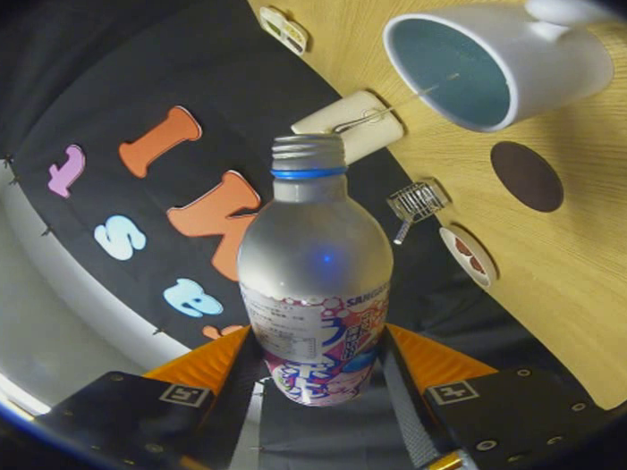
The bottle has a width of 59 mm.
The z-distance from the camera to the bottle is 96 mm.
